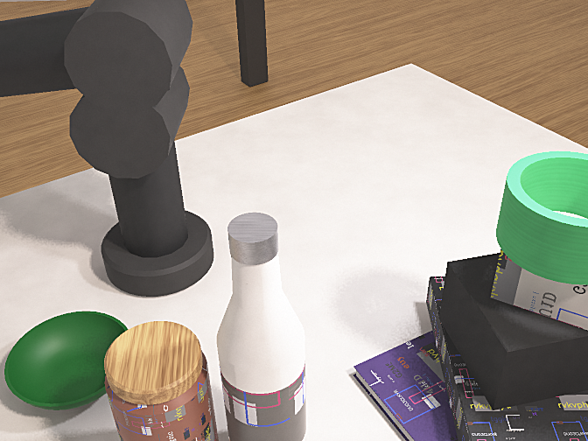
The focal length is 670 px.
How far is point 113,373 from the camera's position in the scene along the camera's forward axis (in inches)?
17.56

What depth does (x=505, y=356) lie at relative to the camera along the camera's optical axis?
18.83 inches

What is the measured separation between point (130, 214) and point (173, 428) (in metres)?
0.261

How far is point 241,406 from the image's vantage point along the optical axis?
1.502 feet

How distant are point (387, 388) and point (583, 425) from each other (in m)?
0.153

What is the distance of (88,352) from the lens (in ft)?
2.049

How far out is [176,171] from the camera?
0.656m

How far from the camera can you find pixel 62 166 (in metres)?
2.184

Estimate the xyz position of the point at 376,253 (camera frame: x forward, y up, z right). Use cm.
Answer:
(73.9, -3.6, 9.1)

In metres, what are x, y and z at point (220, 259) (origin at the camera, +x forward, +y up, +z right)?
(0.736, -0.043, -0.081)

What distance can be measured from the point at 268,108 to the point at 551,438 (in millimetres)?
2091

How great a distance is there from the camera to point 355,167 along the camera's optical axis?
2.890 ft

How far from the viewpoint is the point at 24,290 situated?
0.701 m

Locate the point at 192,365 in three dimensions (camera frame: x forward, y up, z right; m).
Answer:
(0.450, -0.098, -0.069)

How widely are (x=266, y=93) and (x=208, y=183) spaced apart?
1.781 m

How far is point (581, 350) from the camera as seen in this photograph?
494 mm

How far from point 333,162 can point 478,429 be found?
46.3 centimetres

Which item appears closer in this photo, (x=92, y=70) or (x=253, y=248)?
(x=253, y=248)

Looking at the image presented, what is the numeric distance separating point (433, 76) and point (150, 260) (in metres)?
0.622
